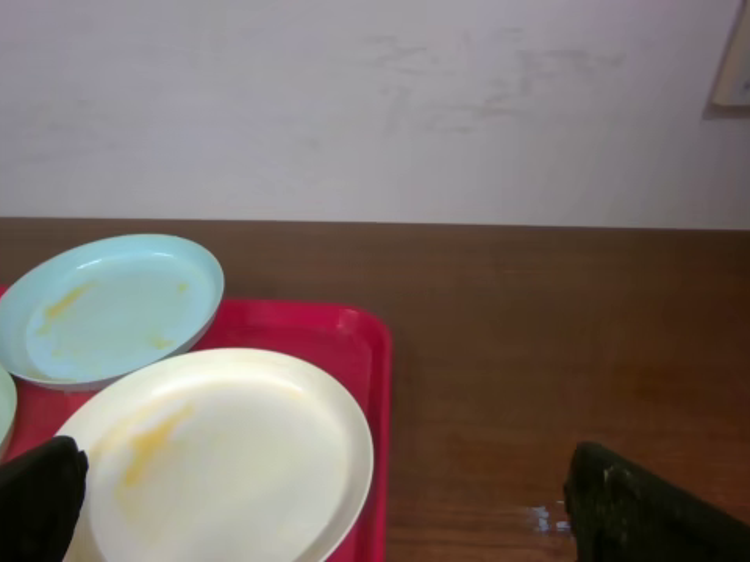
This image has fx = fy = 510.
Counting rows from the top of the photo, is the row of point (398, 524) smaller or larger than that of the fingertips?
larger
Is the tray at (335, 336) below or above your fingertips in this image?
above
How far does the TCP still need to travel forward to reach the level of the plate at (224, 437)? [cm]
approximately 17.9 cm
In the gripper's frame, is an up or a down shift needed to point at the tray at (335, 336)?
down
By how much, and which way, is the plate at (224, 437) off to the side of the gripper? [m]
left 0.063 m
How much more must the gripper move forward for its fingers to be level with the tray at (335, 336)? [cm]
approximately 29.0 cm
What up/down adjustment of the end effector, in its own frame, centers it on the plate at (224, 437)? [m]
down 0.155 m
